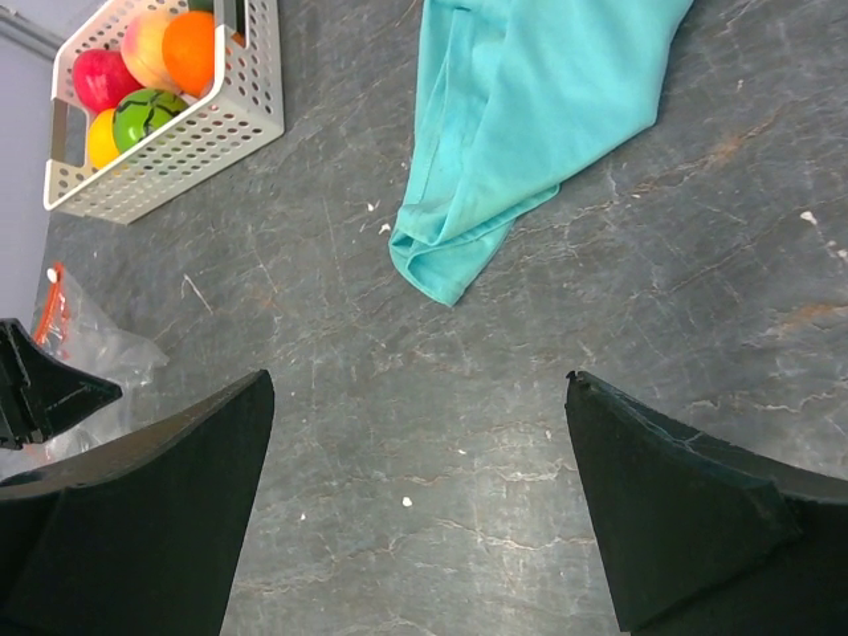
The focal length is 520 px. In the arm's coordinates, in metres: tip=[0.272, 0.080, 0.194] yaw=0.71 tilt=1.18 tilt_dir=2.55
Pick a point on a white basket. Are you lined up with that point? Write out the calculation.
White basket: at (236, 118)
Spot straight below the gripper: (587, 404)
Error right in the image ~ -0.269 m
Error up in the image ~ 0.248 m
Image right, in the arm's axes = (cos(yaw), sin(yaw)) = (cos(0.71), sin(0.71)) = (0.758, 0.652)
Image up, in the arm's axes = (-sin(yaw), cos(yaw)) = (-0.652, 0.758)
Move = error right * image right + error up * image up = -0.269 * (0.758, 0.652) + 0.248 * (-0.652, 0.758) = (-0.366, 0.013) m
New position = tip + move = (0.272, 0.080) + (-0.366, 0.013) = (-0.094, 0.093) m
Distance to move = sqrt((-0.366)**2 + 0.013**2) = 0.366 m
Lined up (within 0.02 m)? 0.366 >= 0.02, so no
